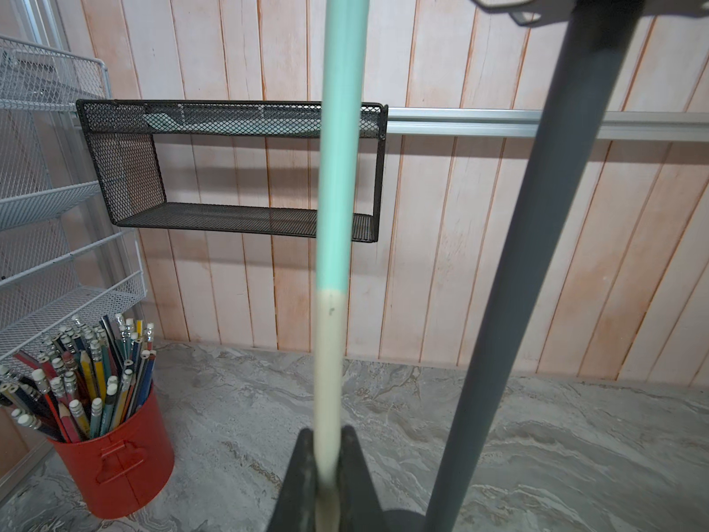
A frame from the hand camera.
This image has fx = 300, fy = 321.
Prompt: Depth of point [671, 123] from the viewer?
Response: 39.5 centimeters.

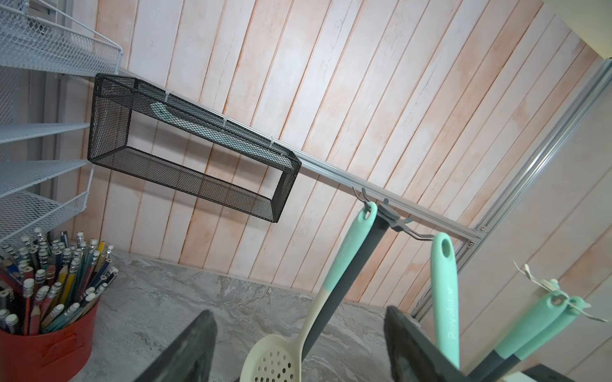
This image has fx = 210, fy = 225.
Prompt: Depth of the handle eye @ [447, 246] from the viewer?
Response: 16.0 centimeters.

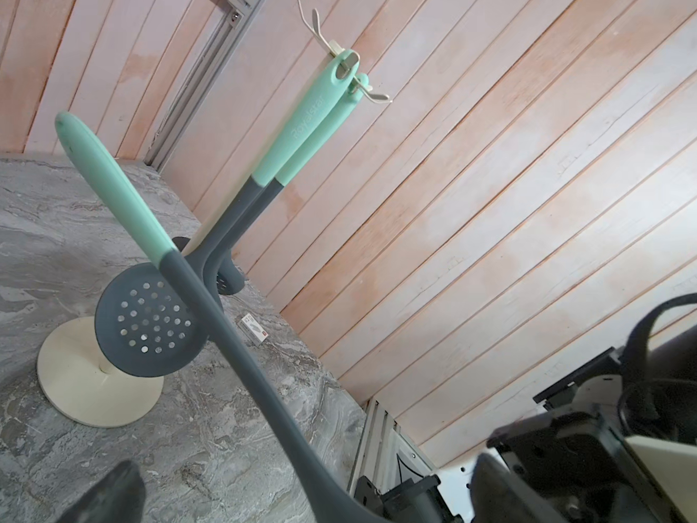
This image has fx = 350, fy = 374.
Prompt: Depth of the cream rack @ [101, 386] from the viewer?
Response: 36.6 centimeters.

